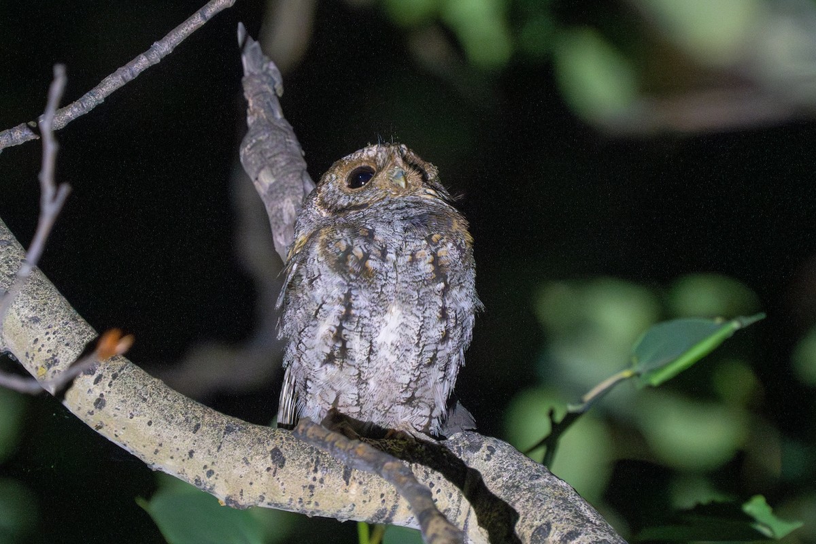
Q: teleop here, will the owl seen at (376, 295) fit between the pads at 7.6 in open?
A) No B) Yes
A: B)
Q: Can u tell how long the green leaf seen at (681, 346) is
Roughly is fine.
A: 2 in
